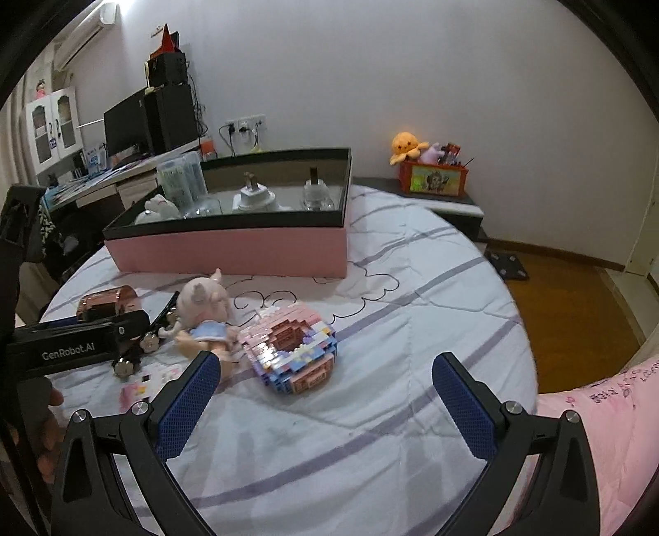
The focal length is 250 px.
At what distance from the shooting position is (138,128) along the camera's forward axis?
100.2 centimetres

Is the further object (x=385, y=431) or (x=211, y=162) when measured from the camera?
(x=211, y=162)

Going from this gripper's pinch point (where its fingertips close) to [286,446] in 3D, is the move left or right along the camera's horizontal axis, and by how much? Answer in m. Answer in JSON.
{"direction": "left", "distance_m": 0.020}

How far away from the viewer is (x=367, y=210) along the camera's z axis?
0.287 metres

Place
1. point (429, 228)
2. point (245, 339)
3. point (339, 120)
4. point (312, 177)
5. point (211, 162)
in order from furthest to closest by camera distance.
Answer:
point (339, 120) > point (211, 162) > point (429, 228) > point (312, 177) > point (245, 339)

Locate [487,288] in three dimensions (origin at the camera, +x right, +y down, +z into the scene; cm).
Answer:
(13.5, 0.5, 17.9)

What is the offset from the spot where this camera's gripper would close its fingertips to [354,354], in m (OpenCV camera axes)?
(0.017, 0.007, 0.017)

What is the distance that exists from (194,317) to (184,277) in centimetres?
8.7

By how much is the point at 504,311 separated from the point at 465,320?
1.60 inches

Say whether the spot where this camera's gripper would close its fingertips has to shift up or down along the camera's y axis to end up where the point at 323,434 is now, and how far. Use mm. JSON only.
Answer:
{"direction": "down", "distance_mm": 39}

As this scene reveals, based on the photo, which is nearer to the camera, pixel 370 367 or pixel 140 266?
pixel 370 367

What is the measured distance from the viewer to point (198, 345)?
12.5 cm

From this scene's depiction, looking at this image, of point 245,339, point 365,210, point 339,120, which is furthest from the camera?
point 339,120

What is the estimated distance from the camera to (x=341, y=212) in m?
0.170

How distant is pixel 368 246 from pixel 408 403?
14.8 centimetres

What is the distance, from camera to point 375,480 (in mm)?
89

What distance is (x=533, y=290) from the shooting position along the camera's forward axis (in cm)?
110.3

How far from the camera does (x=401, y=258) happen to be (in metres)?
0.215

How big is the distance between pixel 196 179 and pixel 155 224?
0.133 metres

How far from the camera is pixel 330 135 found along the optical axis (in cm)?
116.0

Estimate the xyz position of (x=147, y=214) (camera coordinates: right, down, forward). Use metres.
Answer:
(-0.207, -0.079, 0.236)

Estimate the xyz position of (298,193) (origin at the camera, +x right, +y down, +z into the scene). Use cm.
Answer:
(-3.6, -12.4, 33.8)

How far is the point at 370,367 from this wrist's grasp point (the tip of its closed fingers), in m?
0.029

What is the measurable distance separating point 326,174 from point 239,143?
115.7 centimetres

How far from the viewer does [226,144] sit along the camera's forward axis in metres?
1.219

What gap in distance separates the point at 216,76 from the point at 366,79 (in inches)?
31.94
